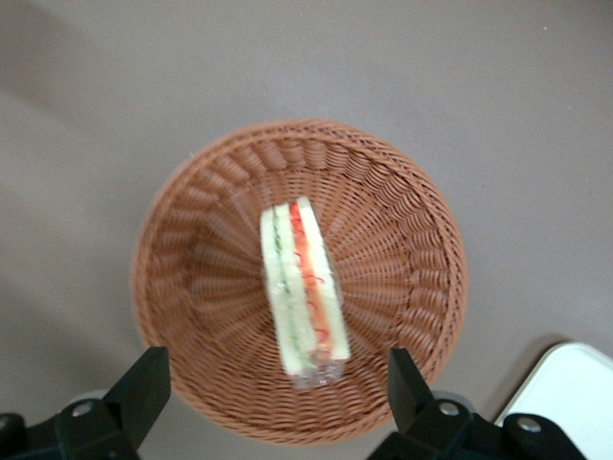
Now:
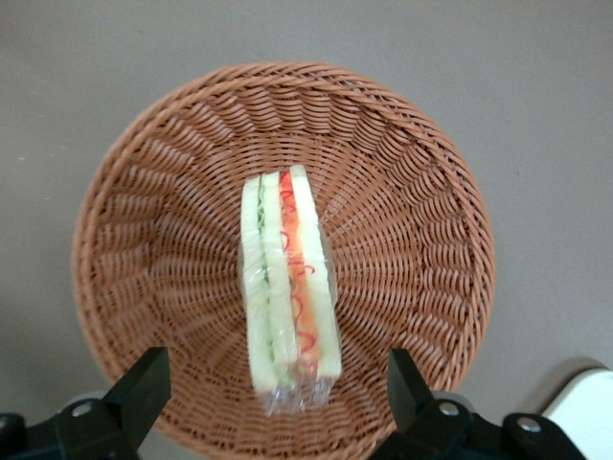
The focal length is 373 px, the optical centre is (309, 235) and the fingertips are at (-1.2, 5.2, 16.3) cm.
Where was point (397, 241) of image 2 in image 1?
[387, 251]
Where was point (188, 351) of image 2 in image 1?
[224, 353]
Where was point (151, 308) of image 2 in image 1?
[192, 320]
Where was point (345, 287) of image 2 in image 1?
[348, 290]
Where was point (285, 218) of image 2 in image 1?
[297, 242]
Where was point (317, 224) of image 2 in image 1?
[322, 244]
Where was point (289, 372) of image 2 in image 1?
[311, 358]
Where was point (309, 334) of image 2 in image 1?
[323, 329]
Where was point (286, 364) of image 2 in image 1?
[308, 352]
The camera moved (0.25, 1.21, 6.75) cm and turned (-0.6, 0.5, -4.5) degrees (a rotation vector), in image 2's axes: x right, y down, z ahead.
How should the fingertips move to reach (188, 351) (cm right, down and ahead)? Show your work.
Match in image 1: (224, 353)
Lens distortion: small
Without the rotation = (224, 353) rotated by (0.6, -0.5, 4.5) degrees = (212, 342)
Parallax in x = 212 - 188 = 24 px
Pixels from centre = 212 - 309 = -97 px
Depth = (focal length * move right - pixels from centre * move ahead) / parallax = (373 * 0.25 - (-97) * 6.75) / 24 = (93.25 - (-654.75)) / 24 = 748 / 24 = 31.2 cm
Right of the camera = (x - centre x) * depth / focal length = (188 - 309) * 31.2 / 373 = -10.1 cm
Down from the camera = (y - centre y) * depth / focal length = (351 - 235) * 31.2 / 373 = 9.7 cm
From the fingertips = (right, down, depth) - fingertips = (-10.1, 9.7, 31.2) - (-1.2, 5.2, 16.3) = (-8.9, 4.5, 14.9) cm
If I closed now, would that point be between the fingertips? no
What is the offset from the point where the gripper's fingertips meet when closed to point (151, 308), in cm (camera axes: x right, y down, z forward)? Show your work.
Match in image 1: (192, 320)
Lens distortion: small
Without the rotation = (192, 320) rotated by (0.6, -0.5, 4.5) degrees = (183, 307)
Parallax in x = 183 - 151 = 32 px
Pixels from centre = 183 - 309 = -126 px
Depth = (focal length * move right - pixels from centre * move ahead) / parallax = (373 * 0.25 - (-126) * 6.75) / 32 = (93.25 - (-850.5)) / 32 = 943.75 / 32 = 29.5 cm
Right of the camera = (x - centre x) * depth / focal length = (151 - 309) * 29.5 / 373 = -12.5 cm
Down from the camera = (y - centre y) * depth / focal length = (308 - 235) * 29.5 / 373 = 5.8 cm
From the fingertips = (right, down, depth) - fingertips = (-12.5, 5.8, 29.5) - (-1.2, 5.2, 16.3) = (-11.3, 0.6, 13.2) cm
If I closed now, would that point be between the fingertips? no
